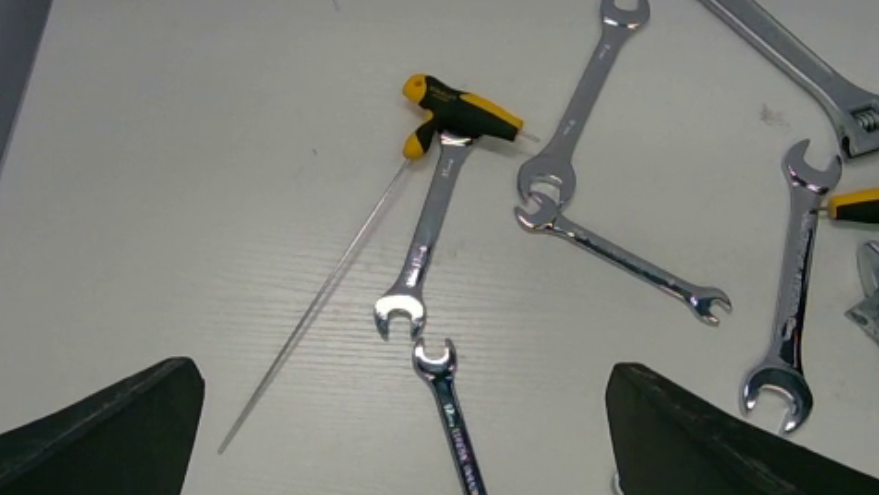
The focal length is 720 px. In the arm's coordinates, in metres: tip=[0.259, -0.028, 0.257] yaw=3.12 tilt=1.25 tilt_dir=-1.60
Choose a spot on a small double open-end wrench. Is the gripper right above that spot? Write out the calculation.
Small double open-end wrench: pixel (543, 218)
Where the gripper would land: (415, 492)
Gap right in the picture ≈ 0.075 m
Gap up in the picture ≈ 0.156 m
Picture right, in the arm's axes = (cos(yaw), sin(yaw)) = (cos(3.12), sin(3.12)) = (-1.000, 0.022)
Picture up, in the arm's axes = (-sin(yaw), cos(yaw)) = (-0.022, -1.000)
Move = gap right · picture right + gap up · picture up = 0.075 · (-1.000, 0.022) + 0.156 · (-0.022, -1.000) = (-0.078, -0.154) m
Target = tip + move = (0.259, -0.028) + (-0.078, -0.154) = (0.181, -0.182) m
Length of the move = √((-0.078)² + (-0.154)²) = 0.173 m
Lined up (within 0.02 m)? 0.173 ≥ 0.02, so no
